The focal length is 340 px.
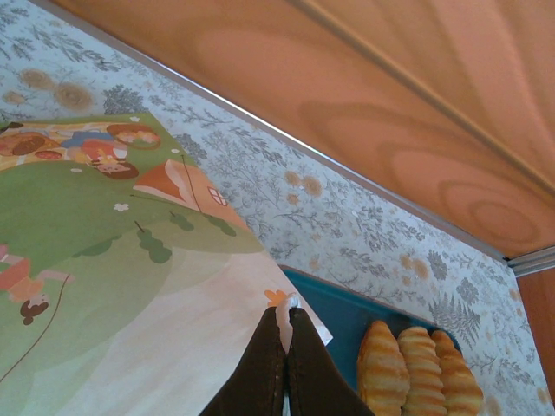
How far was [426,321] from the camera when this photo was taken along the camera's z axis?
0.56m

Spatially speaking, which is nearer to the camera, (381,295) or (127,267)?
(127,267)

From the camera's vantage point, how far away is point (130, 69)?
18.46 inches

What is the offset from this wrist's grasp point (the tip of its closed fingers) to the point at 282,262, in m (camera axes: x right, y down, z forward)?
(0.004, 0.042, 0.368)

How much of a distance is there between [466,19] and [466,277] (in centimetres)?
48.8

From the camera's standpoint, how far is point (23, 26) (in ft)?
1.35

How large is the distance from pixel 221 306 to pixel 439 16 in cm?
44.7

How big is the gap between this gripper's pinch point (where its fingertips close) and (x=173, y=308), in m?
0.16

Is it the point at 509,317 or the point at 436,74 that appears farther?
the point at 509,317

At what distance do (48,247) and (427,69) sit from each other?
51.6 cm

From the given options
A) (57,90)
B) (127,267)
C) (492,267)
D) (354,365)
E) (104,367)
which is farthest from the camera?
(492,267)

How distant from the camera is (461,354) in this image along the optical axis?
56.8cm

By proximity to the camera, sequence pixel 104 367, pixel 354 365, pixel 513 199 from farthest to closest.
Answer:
pixel 513 199, pixel 354 365, pixel 104 367

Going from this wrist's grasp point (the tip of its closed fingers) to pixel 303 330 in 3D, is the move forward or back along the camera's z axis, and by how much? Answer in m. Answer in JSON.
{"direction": "back", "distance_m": 0.020}

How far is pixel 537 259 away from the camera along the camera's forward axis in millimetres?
818

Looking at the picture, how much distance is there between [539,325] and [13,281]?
3.192 feet

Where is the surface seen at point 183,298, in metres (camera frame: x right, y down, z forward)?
(-0.067, 0.064, 0.238)

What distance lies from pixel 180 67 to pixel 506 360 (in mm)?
785

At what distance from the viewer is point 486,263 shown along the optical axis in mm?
762

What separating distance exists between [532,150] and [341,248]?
389 mm

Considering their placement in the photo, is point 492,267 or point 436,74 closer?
point 436,74

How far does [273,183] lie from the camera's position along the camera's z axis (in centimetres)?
52.0

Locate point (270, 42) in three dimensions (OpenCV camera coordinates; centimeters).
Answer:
(-1.0, -23.8, 48.6)

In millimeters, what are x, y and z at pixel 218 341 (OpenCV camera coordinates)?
(-40, 92, 231)

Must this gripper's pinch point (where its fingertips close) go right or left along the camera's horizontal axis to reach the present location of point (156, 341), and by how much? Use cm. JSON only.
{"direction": "left", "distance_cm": 8.1}

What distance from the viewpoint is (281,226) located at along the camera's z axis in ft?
1.61

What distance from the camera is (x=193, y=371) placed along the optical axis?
21.7 centimetres
